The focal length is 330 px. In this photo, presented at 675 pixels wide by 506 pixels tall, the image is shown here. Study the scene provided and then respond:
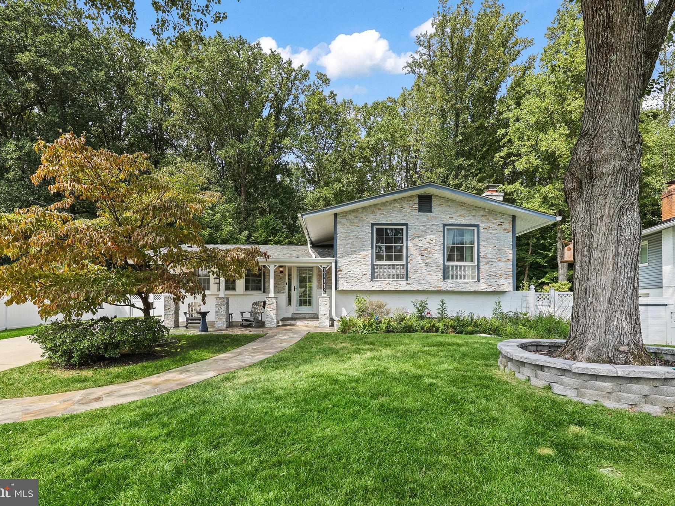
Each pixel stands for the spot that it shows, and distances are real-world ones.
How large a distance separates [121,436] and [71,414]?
119 cm

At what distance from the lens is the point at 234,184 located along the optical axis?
24.6 meters

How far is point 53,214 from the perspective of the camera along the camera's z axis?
6.11 meters

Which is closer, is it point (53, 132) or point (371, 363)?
point (371, 363)

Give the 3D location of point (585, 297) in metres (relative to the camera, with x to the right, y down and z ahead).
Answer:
(3.59, 0.64, 4.77)

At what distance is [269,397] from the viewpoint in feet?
14.3

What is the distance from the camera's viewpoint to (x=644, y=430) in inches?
131

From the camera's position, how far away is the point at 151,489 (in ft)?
8.06

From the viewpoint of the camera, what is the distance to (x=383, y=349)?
24.4 ft

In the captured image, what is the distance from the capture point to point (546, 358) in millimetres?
4540

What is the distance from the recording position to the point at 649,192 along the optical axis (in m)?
17.6

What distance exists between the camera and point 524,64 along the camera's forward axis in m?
20.7

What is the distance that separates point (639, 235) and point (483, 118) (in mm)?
20012

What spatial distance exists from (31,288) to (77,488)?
16.4 ft

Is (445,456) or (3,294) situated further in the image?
(3,294)

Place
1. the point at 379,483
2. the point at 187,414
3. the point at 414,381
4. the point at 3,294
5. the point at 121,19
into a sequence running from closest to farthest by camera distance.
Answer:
the point at 379,483 → the point at 187,414 → the point at 414,381 → the point at 3,294 → the point at 121,19

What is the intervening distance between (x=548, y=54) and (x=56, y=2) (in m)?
21.8

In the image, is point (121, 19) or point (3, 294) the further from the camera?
point (121, 19)

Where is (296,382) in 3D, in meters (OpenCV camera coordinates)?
(-0.63, 1.98, 5.02)

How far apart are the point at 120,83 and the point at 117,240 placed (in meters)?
22.6

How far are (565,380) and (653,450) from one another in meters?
1.27

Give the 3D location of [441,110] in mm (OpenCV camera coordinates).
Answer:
(6741, -9280, 21346)

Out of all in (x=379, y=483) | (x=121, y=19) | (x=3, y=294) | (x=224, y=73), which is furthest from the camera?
(x=224, y=73)
